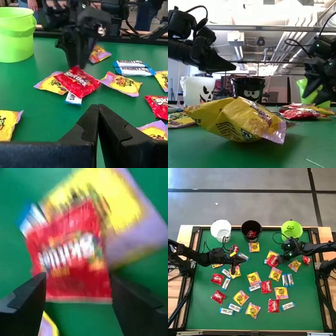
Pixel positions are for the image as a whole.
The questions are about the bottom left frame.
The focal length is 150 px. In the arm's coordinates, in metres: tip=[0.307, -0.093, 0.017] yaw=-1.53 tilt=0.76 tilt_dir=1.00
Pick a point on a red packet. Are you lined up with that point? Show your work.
Red packet: pixel (69, 259)
Spot straight below the gripper: (84, 277)
Error right in the picture ≈ -0.011 m
Error up in the picture ≈ 0.013 m
Picture right, in the arm's axes = (cos(yaw), sin(yaw)) = (cos(-1.53), sin(-1.53)) = (0.041, -0.999)
Picture up, in the arm's axes = (-sin(yaw), cos(yaw)) = (0.999, 0.041)
Move = error right × picture right + error up × picture up = -0.011 × (0.041, -0.999) + 0.013 × (0.999, 0.041) = (0.013, 0.012) m
Target = tip + move = (0.307, -0.093) + (0.013, 0.012) = (0.320, -0.081) m
Distance to move = √(0.013² + 0.012²) = 0.018 m
Lined up (within 0.02 m)? 0.018 < 0.02, so yes
